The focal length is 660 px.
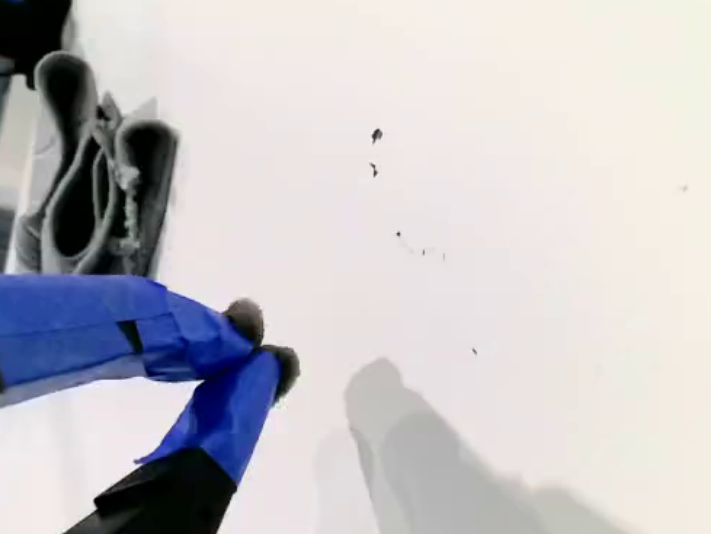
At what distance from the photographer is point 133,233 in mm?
287

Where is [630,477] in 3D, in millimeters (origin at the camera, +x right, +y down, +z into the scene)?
(44, 34, 107)

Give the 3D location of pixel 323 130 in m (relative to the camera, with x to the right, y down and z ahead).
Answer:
(-0.009, -0.039, 0.191)

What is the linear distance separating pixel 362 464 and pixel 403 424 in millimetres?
16

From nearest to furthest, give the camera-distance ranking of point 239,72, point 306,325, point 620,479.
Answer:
point 620,479 < point 306,325 < point 239,72

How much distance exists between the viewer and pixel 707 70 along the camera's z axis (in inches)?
4.27

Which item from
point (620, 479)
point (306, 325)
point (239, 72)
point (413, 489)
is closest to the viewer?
point (620, 479)

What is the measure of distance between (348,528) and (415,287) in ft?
0.195

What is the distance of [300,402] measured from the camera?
0.581ft

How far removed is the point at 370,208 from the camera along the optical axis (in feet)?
0.552

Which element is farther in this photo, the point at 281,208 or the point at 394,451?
the point at 281,208

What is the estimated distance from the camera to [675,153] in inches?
4.34

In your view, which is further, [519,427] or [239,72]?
[239,72]

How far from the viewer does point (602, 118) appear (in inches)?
4.78

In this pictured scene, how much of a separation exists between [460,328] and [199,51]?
0.630 feet

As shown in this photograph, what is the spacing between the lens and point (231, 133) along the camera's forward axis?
0.238 m

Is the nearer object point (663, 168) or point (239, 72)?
point (663, 168)

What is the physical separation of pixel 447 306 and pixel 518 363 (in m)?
0.022

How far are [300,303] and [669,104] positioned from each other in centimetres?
10.6

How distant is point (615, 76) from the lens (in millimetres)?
121

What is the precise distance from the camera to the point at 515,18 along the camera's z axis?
0.142 metres

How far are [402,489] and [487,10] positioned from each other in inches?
4.19

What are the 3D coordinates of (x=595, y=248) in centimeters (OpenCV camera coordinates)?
(4.2, -0.3, 11.8)
